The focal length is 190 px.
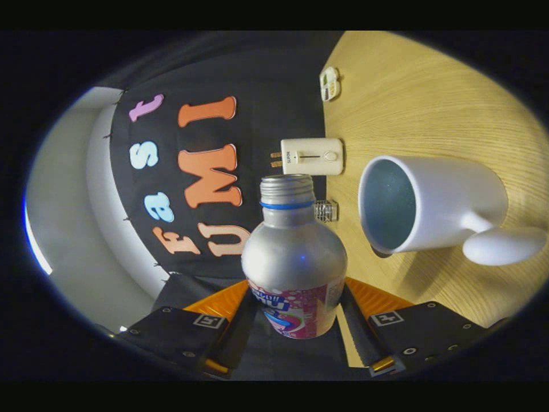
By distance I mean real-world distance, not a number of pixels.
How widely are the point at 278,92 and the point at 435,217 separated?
75.8cm

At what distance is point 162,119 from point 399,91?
896 millimetres

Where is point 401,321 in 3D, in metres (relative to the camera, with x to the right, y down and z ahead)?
(0.057, 0.060, 0.054)

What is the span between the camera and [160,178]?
2.580 feet

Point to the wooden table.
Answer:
(436,102)

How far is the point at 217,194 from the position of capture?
32.26 inches

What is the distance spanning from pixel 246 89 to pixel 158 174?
59.0 centimetres

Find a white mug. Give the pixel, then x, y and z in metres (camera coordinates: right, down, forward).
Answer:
(430,206), at (0.068, -0.001, 0.061)

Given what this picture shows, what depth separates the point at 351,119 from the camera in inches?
12.60

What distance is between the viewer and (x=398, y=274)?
191mm

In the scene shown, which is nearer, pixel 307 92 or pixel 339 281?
pixel 339 281

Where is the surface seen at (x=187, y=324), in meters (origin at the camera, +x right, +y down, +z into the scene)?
(-0.043, 0.063, 0.065)

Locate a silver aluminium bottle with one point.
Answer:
(293, 252)

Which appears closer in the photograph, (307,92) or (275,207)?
(275,207)

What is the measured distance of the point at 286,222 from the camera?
0.322 ft

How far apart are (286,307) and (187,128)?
83.4cm

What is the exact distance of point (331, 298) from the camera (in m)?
0.101

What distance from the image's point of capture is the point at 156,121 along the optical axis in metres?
0.662

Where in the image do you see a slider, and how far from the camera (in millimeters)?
(313, 155), 432 millimeters

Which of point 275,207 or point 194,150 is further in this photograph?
point 194,150

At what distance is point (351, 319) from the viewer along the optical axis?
0.088 m
